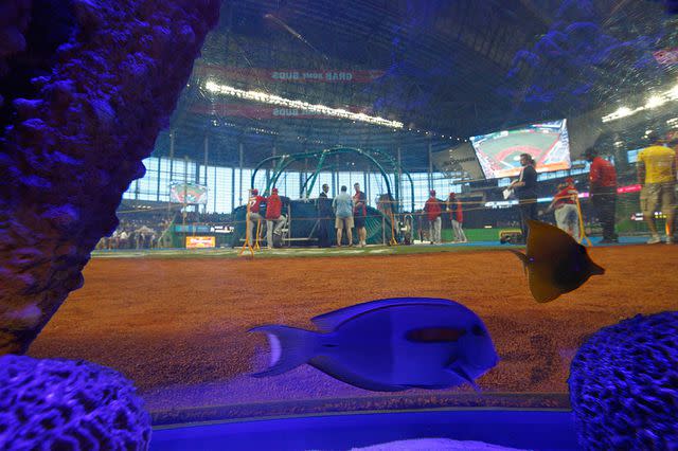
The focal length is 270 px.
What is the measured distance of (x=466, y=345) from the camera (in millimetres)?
427

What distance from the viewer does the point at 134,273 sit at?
1000mm

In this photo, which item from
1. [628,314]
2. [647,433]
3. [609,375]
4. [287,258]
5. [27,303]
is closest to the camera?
[647,433]

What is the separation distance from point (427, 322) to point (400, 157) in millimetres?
882

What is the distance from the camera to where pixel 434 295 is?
79 cm

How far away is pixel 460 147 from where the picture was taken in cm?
113

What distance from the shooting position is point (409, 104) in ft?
3.53

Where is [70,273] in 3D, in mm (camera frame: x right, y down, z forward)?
(-438, 79, 441)

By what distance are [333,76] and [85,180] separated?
0.86 m

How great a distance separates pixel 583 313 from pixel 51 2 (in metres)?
1.15

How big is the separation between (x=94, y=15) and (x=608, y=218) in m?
1.29

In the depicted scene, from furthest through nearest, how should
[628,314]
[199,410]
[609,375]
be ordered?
1. [628,314]
2. [199,410]
3. [609,375]

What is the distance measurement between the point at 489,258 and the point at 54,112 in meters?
1.07

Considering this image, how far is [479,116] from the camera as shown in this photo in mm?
1039

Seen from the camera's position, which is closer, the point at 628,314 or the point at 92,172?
the point at 92,172

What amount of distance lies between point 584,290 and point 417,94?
837 mm

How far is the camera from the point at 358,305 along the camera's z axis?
1.53 feet

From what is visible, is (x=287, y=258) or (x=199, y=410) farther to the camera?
(x=287, y=258)

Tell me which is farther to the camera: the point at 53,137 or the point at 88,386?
the point at 53,137

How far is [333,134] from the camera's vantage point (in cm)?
111

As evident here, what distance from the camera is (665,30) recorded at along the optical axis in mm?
708

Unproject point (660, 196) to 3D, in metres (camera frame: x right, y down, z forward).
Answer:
(1.08, -0.10, 0.91)

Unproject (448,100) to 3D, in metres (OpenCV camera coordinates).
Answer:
(0.42, -0.48, 1.04)
